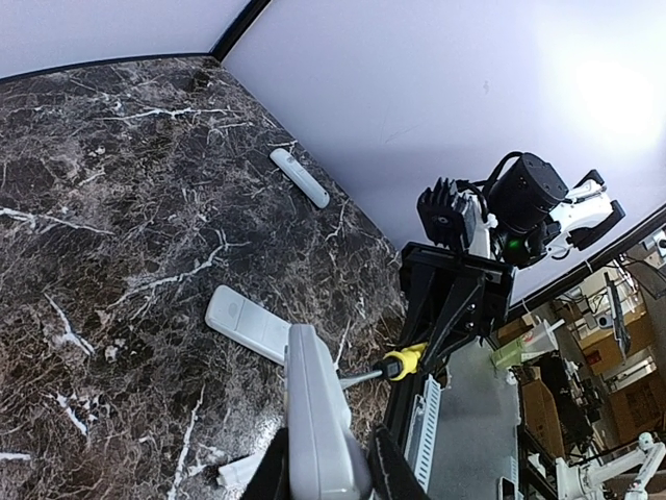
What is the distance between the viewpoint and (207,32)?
0.671 metres

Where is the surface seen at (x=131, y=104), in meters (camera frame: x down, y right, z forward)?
(-0.222, -0.292, 0.457)

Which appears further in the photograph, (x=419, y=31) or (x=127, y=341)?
(x=419, y=31)

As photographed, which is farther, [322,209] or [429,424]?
[322,209]

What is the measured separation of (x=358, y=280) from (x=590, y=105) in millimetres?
639

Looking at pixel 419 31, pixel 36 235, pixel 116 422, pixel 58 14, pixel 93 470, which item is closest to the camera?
pixel 93 470

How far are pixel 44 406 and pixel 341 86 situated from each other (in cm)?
79.0

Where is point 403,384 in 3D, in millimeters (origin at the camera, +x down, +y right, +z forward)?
(220, 131, 555)

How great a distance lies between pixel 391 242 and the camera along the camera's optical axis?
892 millimetres

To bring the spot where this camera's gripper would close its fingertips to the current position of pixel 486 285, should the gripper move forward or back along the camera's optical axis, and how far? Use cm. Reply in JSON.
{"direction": "forward", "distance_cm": 18.1}

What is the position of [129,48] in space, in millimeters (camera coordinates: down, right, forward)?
(-369, -354, 511)

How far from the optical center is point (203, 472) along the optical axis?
27.2 cm

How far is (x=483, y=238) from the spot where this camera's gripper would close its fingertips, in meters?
0.223

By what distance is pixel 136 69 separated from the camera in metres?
0.508

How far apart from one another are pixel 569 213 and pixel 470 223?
0.269 meters

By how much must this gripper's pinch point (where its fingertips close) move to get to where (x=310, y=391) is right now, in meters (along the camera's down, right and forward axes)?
(-0.014, -0.006, 0.006)

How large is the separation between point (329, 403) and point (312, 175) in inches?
26.39

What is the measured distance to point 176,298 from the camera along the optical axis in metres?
0.360

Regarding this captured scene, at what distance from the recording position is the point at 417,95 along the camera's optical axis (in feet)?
2.337

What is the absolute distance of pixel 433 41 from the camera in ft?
2.120

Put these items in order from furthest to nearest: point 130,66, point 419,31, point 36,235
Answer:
point 419,31 → point 130,66 → point 36,235

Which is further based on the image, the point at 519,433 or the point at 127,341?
the point at 519,433

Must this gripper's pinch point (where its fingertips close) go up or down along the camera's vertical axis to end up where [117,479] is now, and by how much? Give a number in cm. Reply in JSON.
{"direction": "down", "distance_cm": 13.1}

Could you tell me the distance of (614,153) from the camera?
23.70 inches

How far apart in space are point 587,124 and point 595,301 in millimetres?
475

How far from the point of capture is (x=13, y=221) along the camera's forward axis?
10.06 inches

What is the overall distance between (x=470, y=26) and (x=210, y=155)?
0.588 meters
